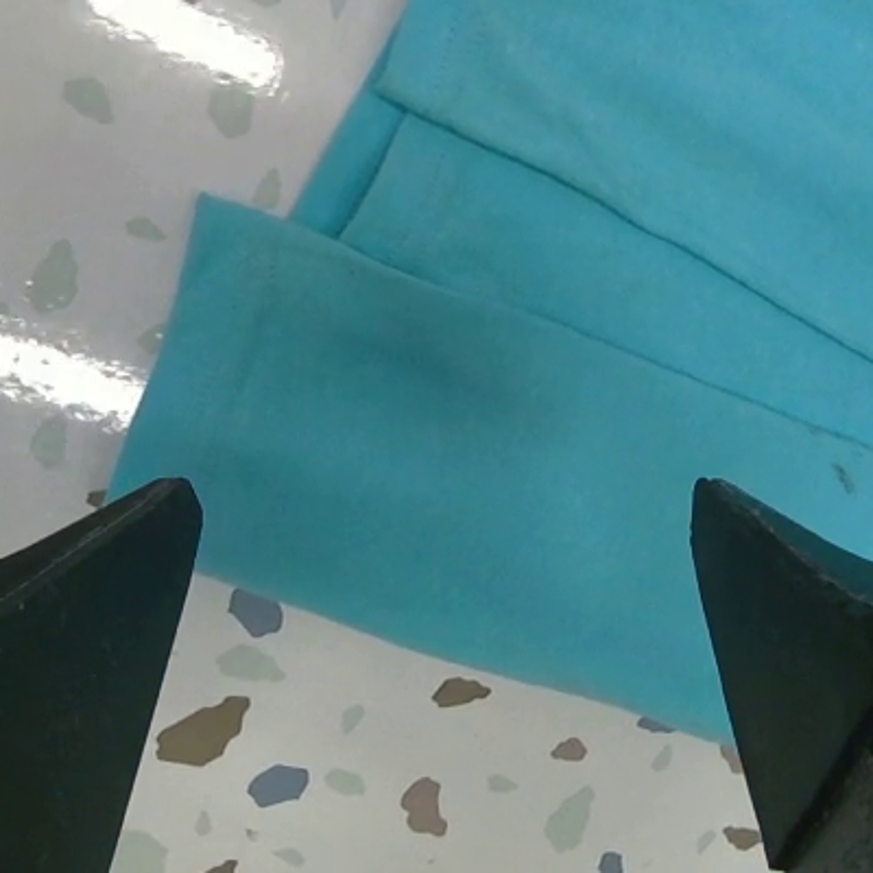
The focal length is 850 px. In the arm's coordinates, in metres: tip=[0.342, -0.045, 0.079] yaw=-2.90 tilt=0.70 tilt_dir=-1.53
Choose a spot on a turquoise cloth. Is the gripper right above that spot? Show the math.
Turquoise cloth: at (723, 173)
Where the gripper would land: (407, 413)
Error right in the image ~ 0.080 m
Error up in the image ~ 0.061 m
Image right, in the arm's axes = (cos(yaw), sin(yaw)) = (cos(-2.90), sin(-2.90)) = (-0.971, -0.239)
Image up, in the arm's axes = (-sin(yaw), cos(yaw)) = (0.239, -0.971)
Move = error right * image right + error up * image up = 0.080 * (-0.971, -0.239) + 0.061 * (0.239, -0.971) = (-0.063, -0.078) m
New position = tip + move = (0.342, -0.045) + (-0.063, -0.078) = (0.279, -0.123) m
Length of the move = sqrt((-0.063)**2 + (-0.078)**2) = 0.100 m
Lined up (within 0.02 m)? 0.100 >= 0.02, so no
